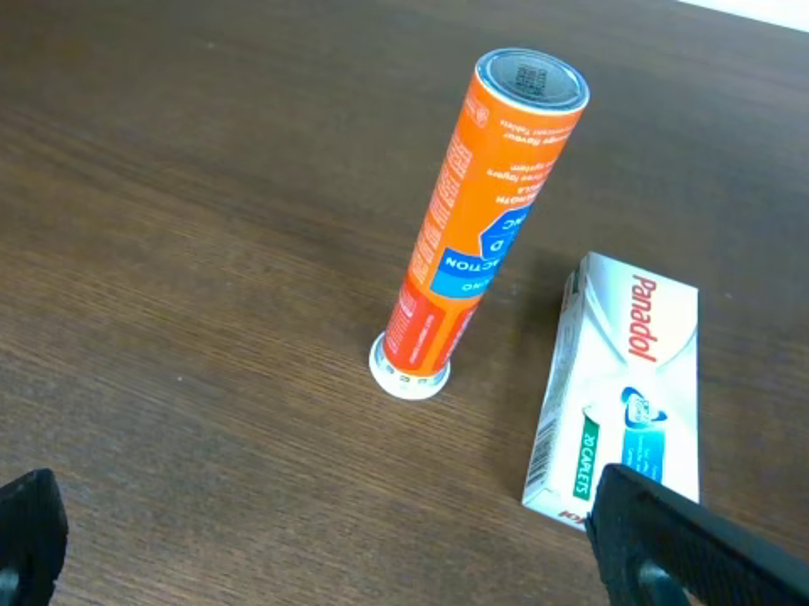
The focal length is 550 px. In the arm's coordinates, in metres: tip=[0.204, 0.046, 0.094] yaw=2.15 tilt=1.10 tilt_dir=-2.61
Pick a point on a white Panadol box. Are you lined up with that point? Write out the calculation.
White Panadol box: pixel (619, 406)
Where the gripper would land, going straight down: (295, 597)
Gap right in the picture ≈ 0.118 m
Gap up in the picture ≈ 0.062 m
Picture right, in the arm's axes = (cos(yaw), sin(yaw)) = (cos(2.15), sin(2.15)) = (-0.547, 0.837)
Picture up, in the arm's axes = (-sin(yaw), cos(yaw)) = (-0.837, -0.547)
Move = gap right × picture right + gap up × picture up = 0.118 × (-0.547, 0.837) + 0.062 × (-0.837, -0.547) = (-0.116, 0.065) m
New position = tip + move = (0.204, 0.046) + (-0.116, 0.065) = (0.088, 0.111) m
Distance to move = √((-0.116)² + 0.065²) = 0.133 m
Lined up (within 0.02 m)? 0.133 ≥ 0.02, so no
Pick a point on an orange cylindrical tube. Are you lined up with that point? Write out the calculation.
Orange cylindrical tube: pixel (528, 93)
Where the gripper would land, going straight down: (295, 597)
Gap right in the picture ≈ 0.044 m
Gap up in the picture ≈ 0.087 m
Picture right, in the arm's axes = (cos(yaw), sin(yaw)) = (cos(2.15), sin(2.15)) = (-0.547, 0.837)
Picture up, in the arm's axes = (-sin(yaw), cos(yaw)) = (-0.837, -0.547)
Move = gap right × picture right + gap up × picture up = 0.044 × (-0.547, 0.837) + 0.087 × (-0.837, -0.547) = (-0.097, -0.011) m
New position = tip + move = (0.204, 0.046) + (-0.097, -0.011) = (0.107, 0.035) m
Distance to move = √((-0.097)² + (-0.011)²) = 0.098 m
Lined up (within 0.02 m)? 0.098 ≥ 0.02, so no
